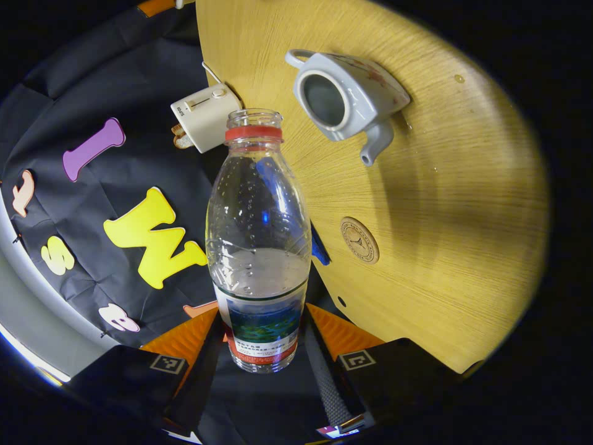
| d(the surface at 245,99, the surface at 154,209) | 0.495 meters |
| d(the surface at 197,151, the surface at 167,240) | 0.371 meters |
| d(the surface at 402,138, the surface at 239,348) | 0.234 meters |
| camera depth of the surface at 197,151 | 0.563 meters |
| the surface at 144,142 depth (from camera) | 0.496 meters |
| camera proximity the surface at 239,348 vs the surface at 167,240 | the surface at 239,348 |
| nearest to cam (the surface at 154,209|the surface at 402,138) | the surface at 402,138 |
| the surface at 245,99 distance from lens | 0.375 meters |
